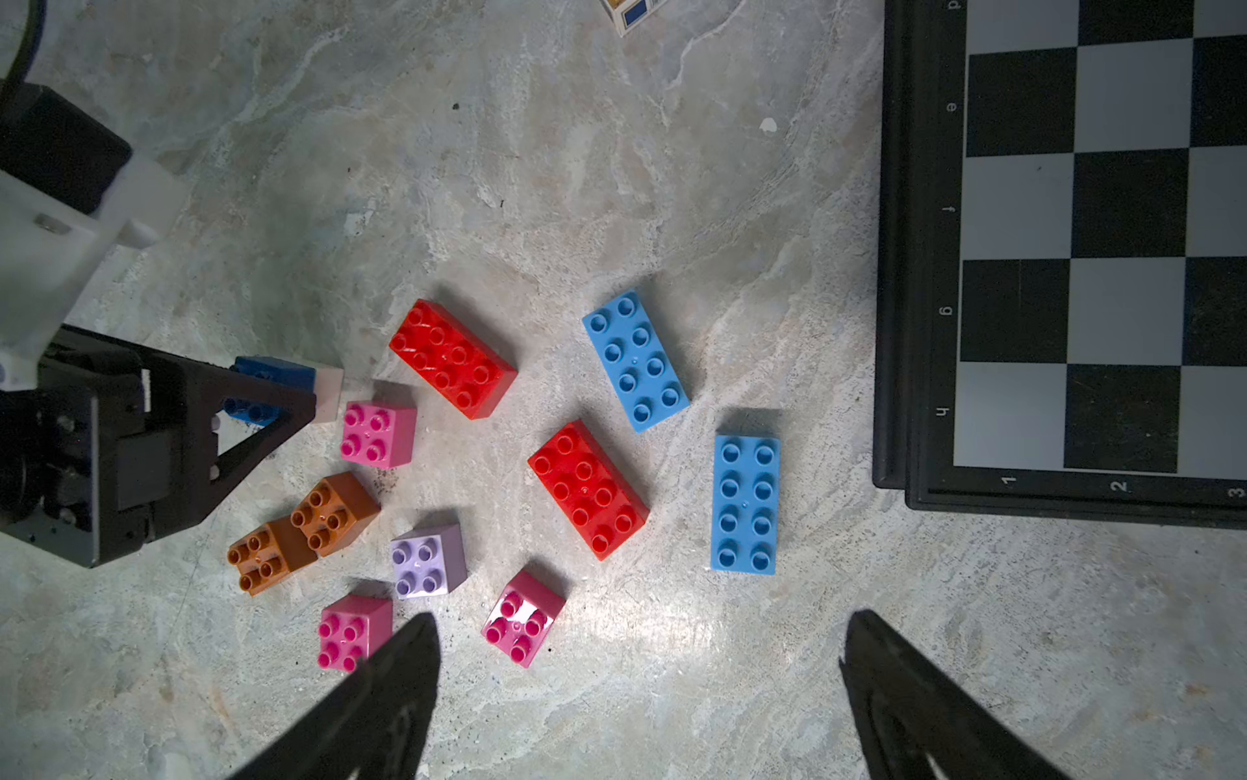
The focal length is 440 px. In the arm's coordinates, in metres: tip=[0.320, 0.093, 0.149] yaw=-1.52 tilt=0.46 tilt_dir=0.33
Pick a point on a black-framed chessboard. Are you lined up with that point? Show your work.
Black-framed chessboard: pixel (1080, 270)
Going straight down, the gripper lands at: (674, 479)
Error right in the image ≈ 0.162 m
Error up in the image ≈ 0.093 m
Image right, in the arm's axes = (cos(yaw), sin(yaw)) = (cos(-1.52), sin(-1.52)) = (0.051, -0.999)
Image up, in the arm's axes = (-sin(yaw), cos(yaw)) = (0.999, 0.051)
Move = error right · image right + error up · image up = 0.162 · (0.051, -0.999) + 0.093 · (0.999, 0.051) = (0.101, -0.157) m
New position = tip + move = (0.320, 0.093) + (0.101, -0.157) = (0.421, -0.064) m
Length of the move = √(0.101² + (-0.157)²) = 0.187 m
Lined up (within 0.02 m)? 0.187 ≥ 0.02, so no
